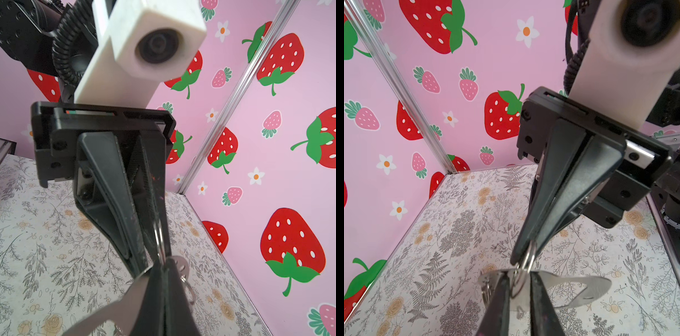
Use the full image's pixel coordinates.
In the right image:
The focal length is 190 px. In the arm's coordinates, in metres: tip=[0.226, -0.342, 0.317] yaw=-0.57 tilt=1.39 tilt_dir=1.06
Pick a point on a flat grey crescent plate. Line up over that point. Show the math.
Flat grey crescent plate: pixel (585, 286)
Spot straight below the gripper: (519, 285)
Offset right in the picture ≈ 0.031 m
Offset up in the picture ≈ 0.120 m
Picture right, in the arm's axes = (cos(yaw), sin(yaw)) = (cos(-0.57), sin(-0.57)) = (0.842, -0.540)
Picture up, in the arm's axes = (-sin(yaw), cos(yaw)) = (0.540, 0.842)
Move = offset right × picture right + offset up × picture up = 0.031 × (0.842, -0.540) + 0.120 × (0.540, 0.842) = (0.091, 0.084) m
Target = tip + move = (0.226, -0.342) + (0.091, 0.084) = (0.317, -0.258) m
Distance to move = √(0.091² + 0.084²) = 0.124 m
Lined up before moving (within 0.02 m)? 0.124 ≥ 0.02, so no
